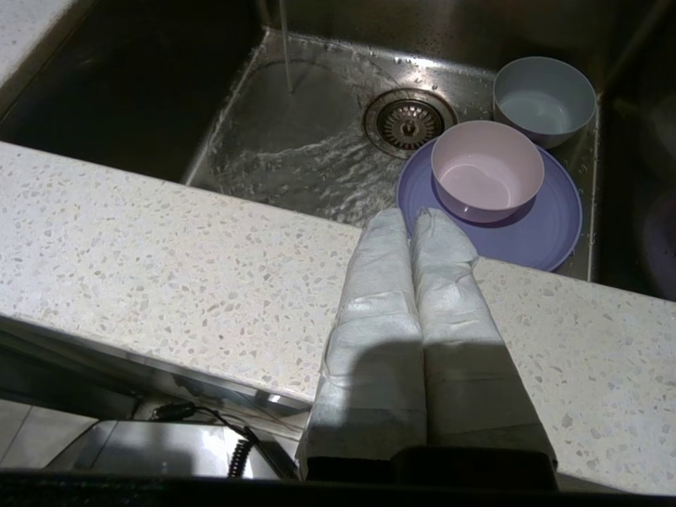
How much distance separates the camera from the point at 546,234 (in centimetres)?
46.9

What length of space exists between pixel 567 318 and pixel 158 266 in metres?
0.21

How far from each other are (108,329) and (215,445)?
2.160ft

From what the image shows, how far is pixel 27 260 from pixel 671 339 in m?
0.34

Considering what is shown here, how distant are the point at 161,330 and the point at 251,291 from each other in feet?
0.16

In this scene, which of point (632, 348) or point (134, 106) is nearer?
point (632, 348)

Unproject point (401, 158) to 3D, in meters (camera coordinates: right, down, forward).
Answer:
(0.077, -0.116, 0.554)

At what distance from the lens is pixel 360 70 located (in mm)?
613

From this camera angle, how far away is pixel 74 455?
0.82m

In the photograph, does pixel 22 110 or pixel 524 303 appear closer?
pixel 524 303

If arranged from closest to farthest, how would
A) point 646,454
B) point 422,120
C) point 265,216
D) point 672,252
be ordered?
1. point 646,454
2. point 265,216
3. point 672,252
4. point 422,120

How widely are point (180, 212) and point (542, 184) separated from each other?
39.7 cm

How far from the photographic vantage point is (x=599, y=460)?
0.19 meters

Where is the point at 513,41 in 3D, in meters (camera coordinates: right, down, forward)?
(0.218, -0.263, 0.549)

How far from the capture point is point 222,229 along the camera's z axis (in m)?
0.26

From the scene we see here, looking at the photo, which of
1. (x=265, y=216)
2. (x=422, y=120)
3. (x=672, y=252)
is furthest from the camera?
(x=422, y=120)

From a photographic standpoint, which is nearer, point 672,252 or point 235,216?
point 235,216

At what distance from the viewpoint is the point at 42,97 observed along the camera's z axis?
0.34m

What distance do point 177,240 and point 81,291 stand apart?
55 mm

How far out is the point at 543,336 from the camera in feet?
0.71

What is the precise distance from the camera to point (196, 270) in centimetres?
24.6

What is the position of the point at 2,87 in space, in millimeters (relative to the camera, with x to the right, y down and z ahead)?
(-223, -111, 312)

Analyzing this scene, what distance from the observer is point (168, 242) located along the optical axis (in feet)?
0.83
